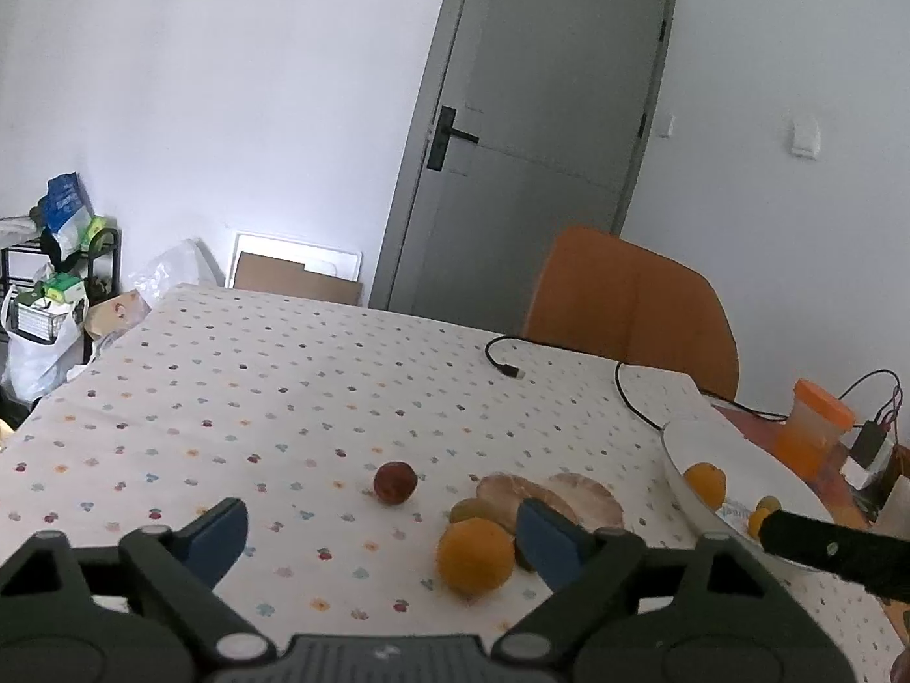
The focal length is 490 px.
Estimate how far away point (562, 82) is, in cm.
137.0
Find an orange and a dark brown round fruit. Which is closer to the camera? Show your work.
Orange: at (706, 479), depth ≈ 29.7 cm
Dark brown round fruit: at (395, 482), depth ≈ 26.2 cm
Depths: 26.2 < 29.7
Closer: dark brown round fruit
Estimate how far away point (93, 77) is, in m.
1.225
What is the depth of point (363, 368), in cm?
40.7
